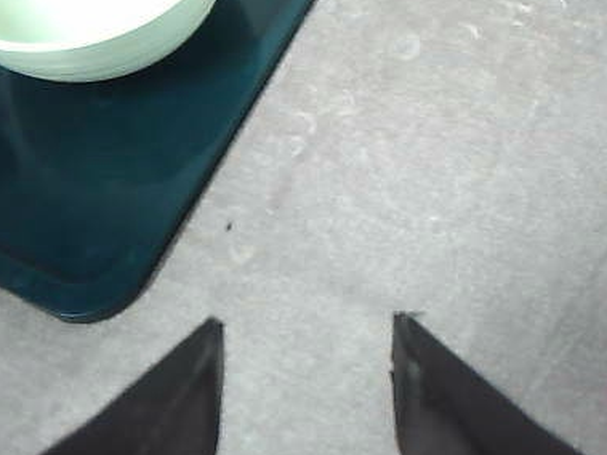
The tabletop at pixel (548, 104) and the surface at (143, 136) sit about 17.5 centimeters from each other.
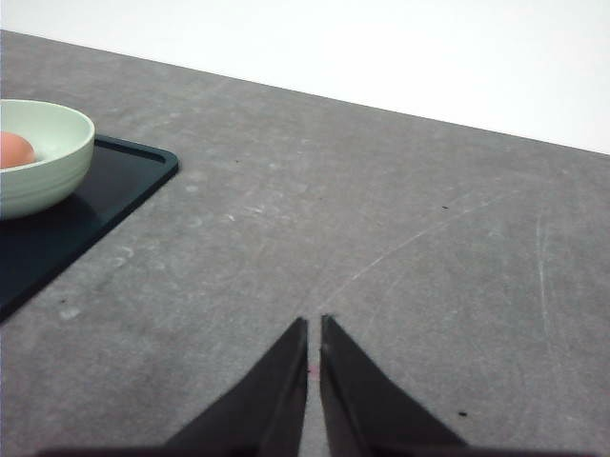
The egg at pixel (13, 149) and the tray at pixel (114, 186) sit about 7.9 centimeters from each other.
